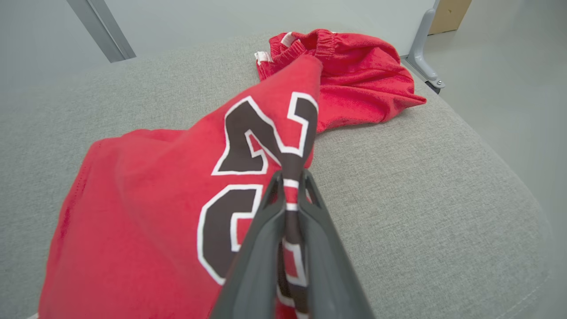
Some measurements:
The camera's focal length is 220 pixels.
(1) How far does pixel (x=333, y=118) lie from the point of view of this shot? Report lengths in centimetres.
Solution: Seen from the camera, pixel (x=333, y=118) lies at a depth of 22.4 cm.
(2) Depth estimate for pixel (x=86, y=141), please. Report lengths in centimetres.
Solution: The estimated depth of pixel (x=86, y=141) from the camera is 23.2 cm.
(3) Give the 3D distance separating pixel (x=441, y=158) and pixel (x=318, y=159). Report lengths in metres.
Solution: Taking depth into account, pixel (x=441, y=158) and pixel (x=318, y=159) are 0.123 m apart.
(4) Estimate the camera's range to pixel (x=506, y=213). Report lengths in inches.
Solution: From where the picture was taken, pixel (x=506, y=213) is about 7.2 in away.
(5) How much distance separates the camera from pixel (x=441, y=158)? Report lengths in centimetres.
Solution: From where the picture was taken, pixel (x=441, y=158) is about 21.5 cm away.
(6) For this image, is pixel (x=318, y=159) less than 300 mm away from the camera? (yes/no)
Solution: Yes
